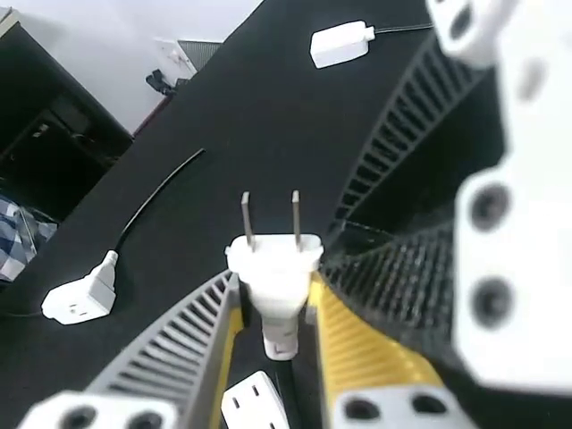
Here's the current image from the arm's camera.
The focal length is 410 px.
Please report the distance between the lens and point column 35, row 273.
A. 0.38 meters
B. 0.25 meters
A
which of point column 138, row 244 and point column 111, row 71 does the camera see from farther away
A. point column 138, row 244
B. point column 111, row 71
B
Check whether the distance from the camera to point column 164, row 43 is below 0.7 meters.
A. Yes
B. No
B
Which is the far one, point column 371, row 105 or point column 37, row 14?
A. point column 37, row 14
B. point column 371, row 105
A
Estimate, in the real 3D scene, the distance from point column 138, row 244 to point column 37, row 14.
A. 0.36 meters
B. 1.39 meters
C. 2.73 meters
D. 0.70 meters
B
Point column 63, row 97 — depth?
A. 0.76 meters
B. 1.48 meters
B
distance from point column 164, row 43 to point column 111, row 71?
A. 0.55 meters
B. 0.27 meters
B
